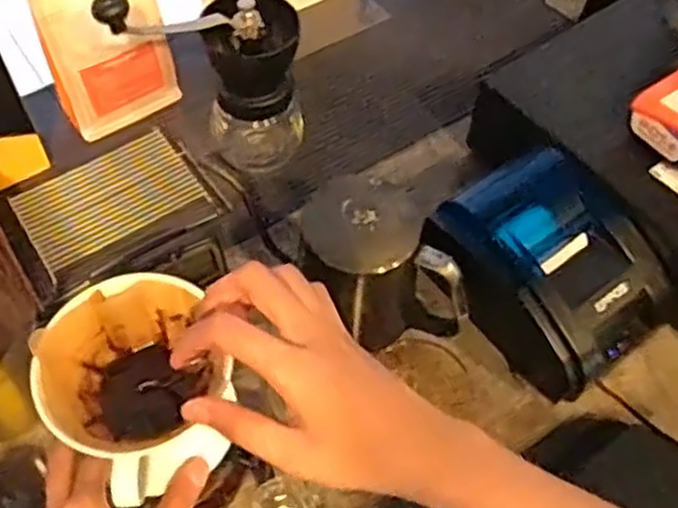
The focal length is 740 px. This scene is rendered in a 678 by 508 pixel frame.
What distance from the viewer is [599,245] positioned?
1.960 feet

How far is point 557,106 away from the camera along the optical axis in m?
0.909

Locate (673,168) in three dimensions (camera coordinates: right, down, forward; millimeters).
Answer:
(267, -70, 605)

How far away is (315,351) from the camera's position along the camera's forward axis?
0.375 meters

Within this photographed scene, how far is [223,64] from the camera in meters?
0.641

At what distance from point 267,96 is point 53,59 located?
207 millimetres

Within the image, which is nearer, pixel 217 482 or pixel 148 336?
pixel 148 336

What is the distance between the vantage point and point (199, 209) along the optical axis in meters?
0.690

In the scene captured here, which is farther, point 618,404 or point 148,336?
point 618,404

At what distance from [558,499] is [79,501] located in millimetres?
261

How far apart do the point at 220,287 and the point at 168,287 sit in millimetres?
79

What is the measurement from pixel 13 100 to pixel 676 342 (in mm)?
612

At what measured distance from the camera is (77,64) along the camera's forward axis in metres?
0.679

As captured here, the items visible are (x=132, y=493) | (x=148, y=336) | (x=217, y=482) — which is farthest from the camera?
(x=217, y=482)

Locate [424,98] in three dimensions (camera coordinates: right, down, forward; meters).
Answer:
(0.104, -0.195, 0.914)

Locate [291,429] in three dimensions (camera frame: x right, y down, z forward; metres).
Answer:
(-0.024, 0.087, 0.372)

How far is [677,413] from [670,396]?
0.014m

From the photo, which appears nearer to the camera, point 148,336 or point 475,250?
point 148,336

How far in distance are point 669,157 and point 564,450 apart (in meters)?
0.247

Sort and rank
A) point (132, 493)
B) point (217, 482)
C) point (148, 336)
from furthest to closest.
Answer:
point (217, 482) → point (148, 336) → point (132, 493)

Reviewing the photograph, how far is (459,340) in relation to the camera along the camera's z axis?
2.064 feet

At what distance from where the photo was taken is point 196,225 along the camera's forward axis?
2.272 feet

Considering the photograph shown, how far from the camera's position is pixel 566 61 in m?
0.879
